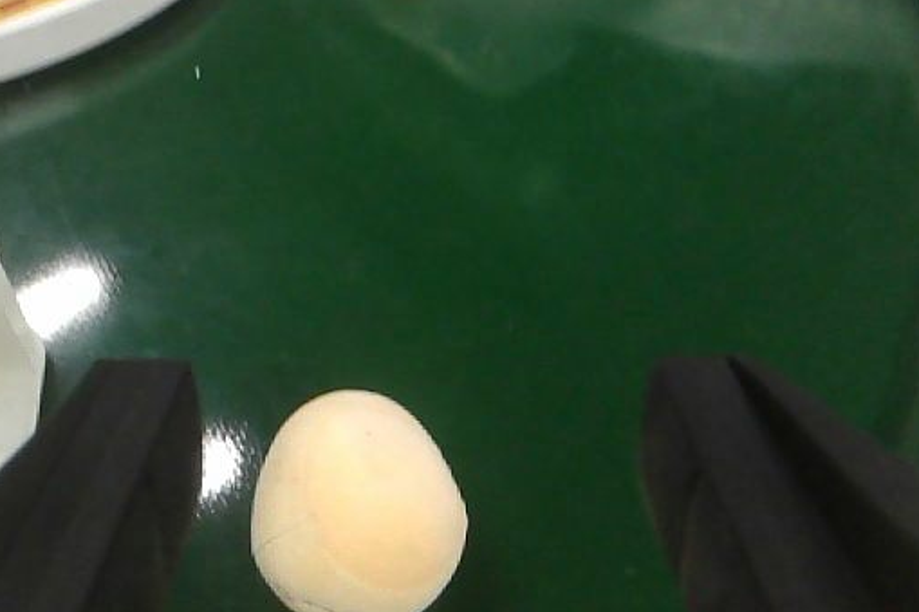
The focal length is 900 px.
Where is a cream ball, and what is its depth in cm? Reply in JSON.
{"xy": [360, 511], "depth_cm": 29.7}
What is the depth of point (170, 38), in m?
0.567
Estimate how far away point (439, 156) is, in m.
0.513
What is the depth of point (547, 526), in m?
0.394
